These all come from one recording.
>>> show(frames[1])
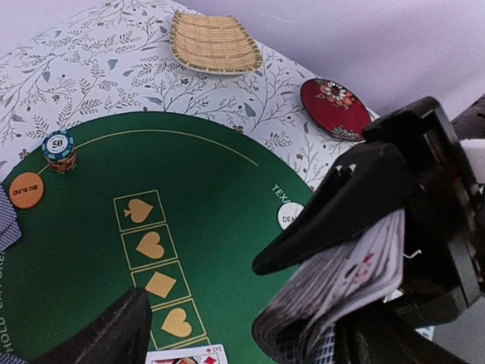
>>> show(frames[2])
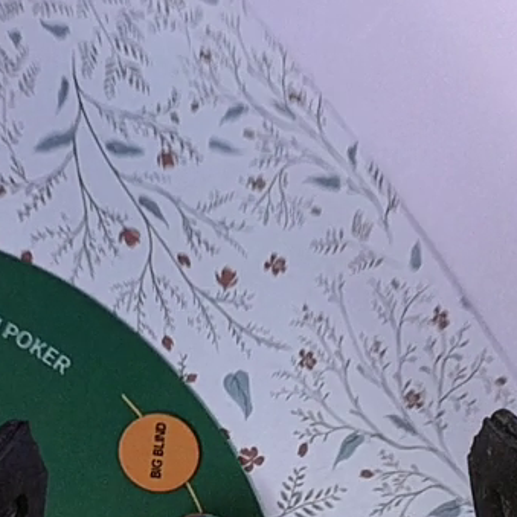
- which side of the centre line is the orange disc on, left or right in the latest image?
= left
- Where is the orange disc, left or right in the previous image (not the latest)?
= left
